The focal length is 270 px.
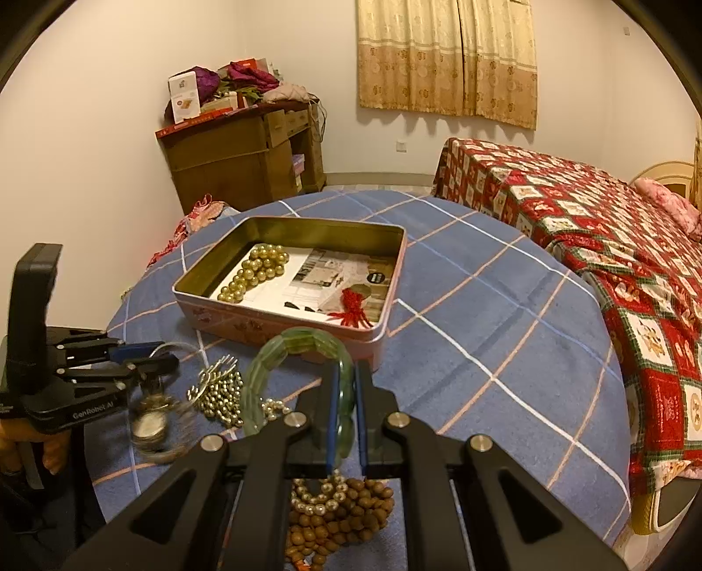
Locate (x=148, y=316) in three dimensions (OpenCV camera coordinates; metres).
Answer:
(-0.223, 0.019, 0.252)

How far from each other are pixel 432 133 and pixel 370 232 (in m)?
2.134

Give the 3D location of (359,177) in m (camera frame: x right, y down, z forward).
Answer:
(0.147, -1.070, 2.188)

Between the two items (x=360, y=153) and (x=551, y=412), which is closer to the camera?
(x=551, y=412)

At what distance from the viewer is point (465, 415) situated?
0.533ft

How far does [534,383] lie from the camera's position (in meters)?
0.168

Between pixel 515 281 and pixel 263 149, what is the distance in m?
1.138

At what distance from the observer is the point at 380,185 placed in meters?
2.163

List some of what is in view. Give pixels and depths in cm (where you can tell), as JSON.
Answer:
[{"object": "red tassel", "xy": [353, 303], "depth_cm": 24.9}, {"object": "upright green bangle", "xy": [280, 356]}]

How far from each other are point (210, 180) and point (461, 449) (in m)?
1.427

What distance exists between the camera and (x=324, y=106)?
177.7 cm

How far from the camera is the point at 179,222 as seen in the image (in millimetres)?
1147

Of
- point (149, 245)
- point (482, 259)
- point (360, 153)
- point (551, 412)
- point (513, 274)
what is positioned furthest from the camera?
point (360, 153)

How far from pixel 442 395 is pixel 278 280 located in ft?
0.663

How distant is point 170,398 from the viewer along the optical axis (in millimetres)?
181

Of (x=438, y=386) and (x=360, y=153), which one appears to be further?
(x=360, y=153)

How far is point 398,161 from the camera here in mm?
2060

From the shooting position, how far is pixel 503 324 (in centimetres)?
21.8
